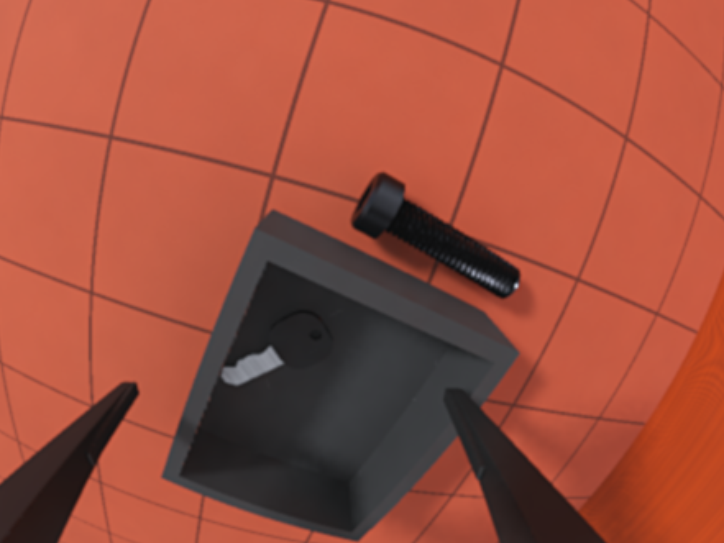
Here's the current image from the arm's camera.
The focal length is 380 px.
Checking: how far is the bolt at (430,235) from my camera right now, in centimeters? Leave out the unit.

10.8

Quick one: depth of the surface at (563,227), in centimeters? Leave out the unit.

12.6

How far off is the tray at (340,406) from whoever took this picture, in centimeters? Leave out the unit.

13.7

